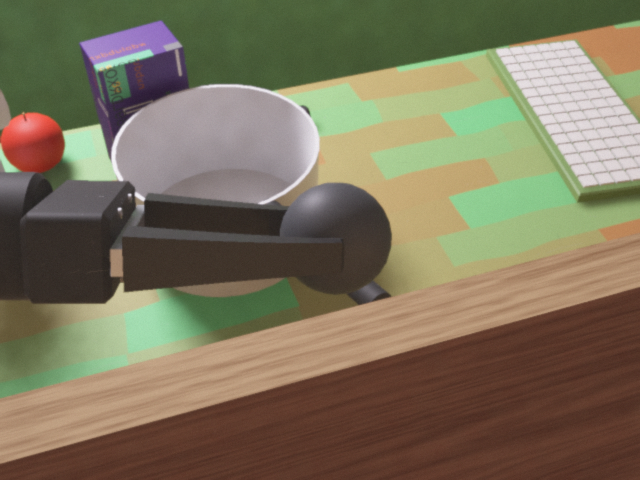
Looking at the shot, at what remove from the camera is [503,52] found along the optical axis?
105.2 cm

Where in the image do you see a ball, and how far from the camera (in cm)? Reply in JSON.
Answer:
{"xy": [347, 223], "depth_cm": 37.1}

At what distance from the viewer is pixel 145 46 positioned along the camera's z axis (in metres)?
0.811

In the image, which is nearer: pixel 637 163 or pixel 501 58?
pixel 637 163

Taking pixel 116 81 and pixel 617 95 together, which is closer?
pixel 116 81

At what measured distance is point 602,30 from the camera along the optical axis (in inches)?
44.16

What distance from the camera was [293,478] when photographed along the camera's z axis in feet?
0.824

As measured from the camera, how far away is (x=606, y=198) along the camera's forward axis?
2.852ft

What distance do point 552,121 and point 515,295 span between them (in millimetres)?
759

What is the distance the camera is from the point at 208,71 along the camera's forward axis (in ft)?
4.432

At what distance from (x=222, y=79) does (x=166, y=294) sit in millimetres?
680

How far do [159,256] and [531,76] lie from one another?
78.2 centimetres

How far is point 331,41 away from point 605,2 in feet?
1.845

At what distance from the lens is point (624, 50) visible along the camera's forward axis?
1084mm

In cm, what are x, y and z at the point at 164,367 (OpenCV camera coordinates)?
(-4.3, 3.5, 21.8)

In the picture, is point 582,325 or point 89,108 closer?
point 582,325

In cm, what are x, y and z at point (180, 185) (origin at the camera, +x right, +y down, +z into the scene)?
(-15.8, -6.2, 88.7)

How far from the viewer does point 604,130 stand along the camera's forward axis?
0.931m
